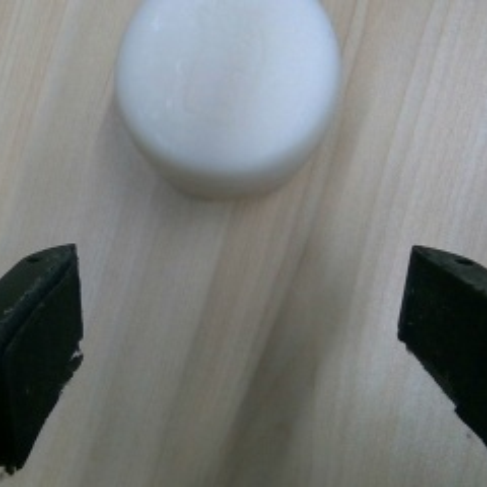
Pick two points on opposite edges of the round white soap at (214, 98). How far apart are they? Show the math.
Real size ≈ 6.1 cm
Endpoints: (116, 98), (335, 98)
Size in the image = 335 − 116 = 219 px
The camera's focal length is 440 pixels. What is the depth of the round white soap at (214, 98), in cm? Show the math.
Depth = focal length × real size / size in the image = 440 × 6.1 / 219 = 12.3 cm
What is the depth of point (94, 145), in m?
0.161
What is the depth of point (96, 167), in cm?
16.0
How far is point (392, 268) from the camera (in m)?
0.145
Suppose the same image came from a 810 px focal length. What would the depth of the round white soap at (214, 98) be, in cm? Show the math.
Depth = focal length × real size / size in the image = 810 × 6.1 / 219 = 22.6 cm
